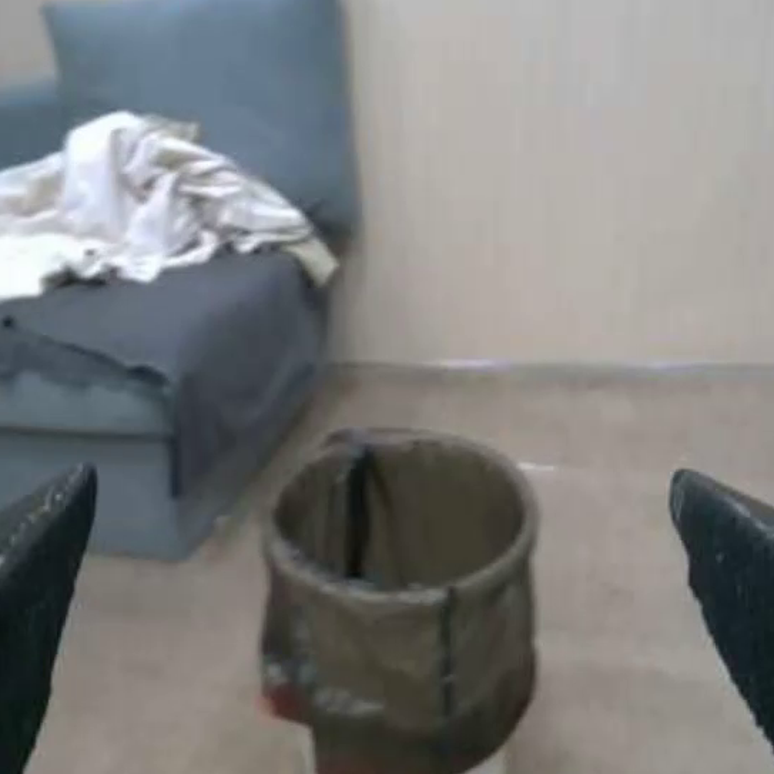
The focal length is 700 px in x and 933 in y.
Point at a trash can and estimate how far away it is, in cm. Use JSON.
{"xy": [402, 530], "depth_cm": 75.0}
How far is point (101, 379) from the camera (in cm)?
101.2
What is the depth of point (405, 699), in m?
0.55
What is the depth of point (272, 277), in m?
1.28
